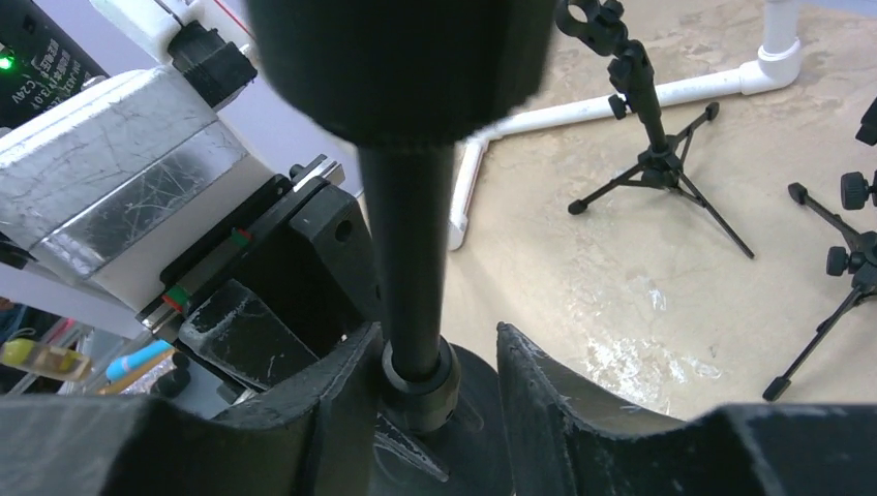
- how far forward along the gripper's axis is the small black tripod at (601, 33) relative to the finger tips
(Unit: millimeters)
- 270 mm
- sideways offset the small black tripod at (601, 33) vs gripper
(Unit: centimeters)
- 11.9 cm to the right
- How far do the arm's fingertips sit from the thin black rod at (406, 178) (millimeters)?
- 99 mm
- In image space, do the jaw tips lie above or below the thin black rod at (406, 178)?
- below
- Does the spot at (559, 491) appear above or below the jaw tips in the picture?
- below
